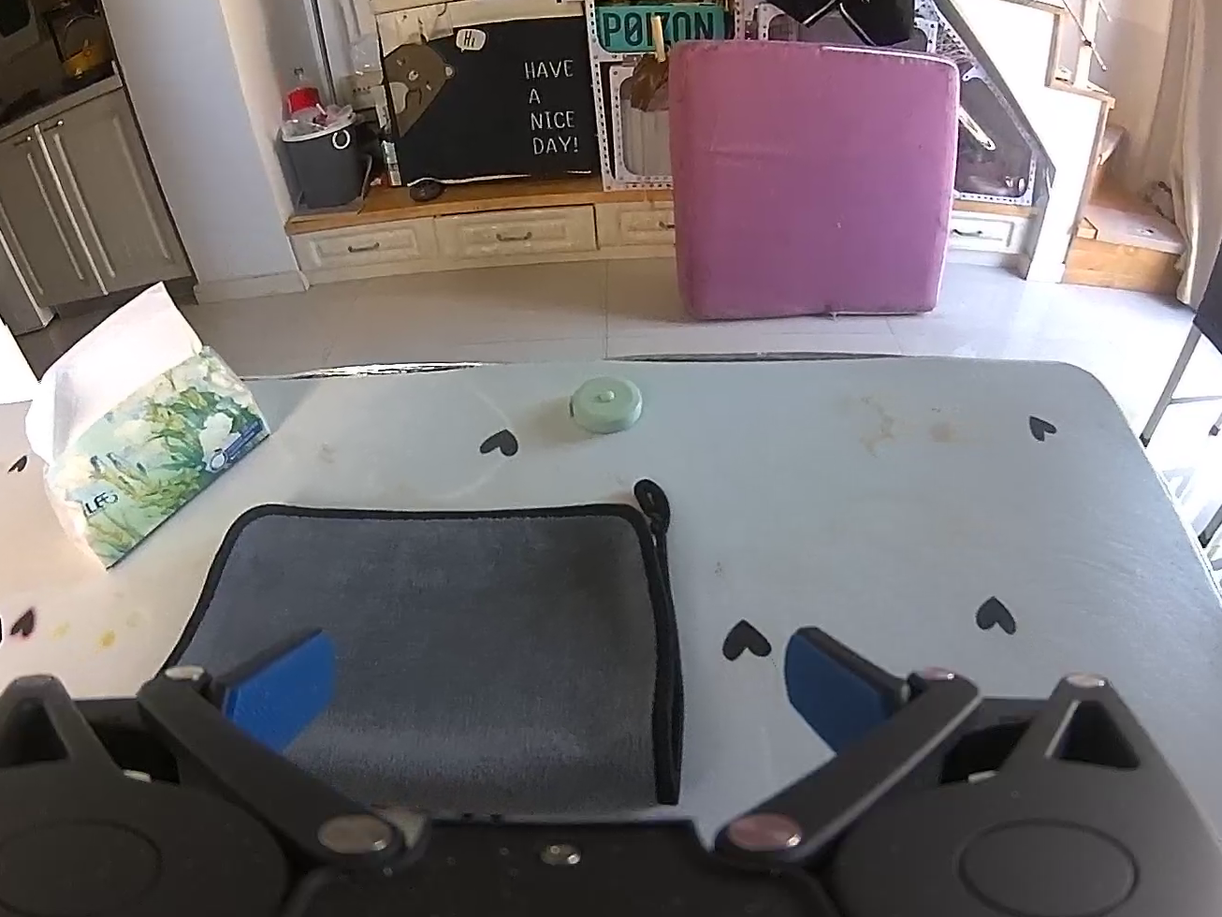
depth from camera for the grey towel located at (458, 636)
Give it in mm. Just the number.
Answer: 375
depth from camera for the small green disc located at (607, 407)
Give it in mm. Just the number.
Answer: 495
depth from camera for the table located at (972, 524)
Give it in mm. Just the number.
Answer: 400
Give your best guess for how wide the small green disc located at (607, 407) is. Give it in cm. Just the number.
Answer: 5.2
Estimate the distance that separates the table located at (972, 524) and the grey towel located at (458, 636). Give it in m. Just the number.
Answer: 0.332
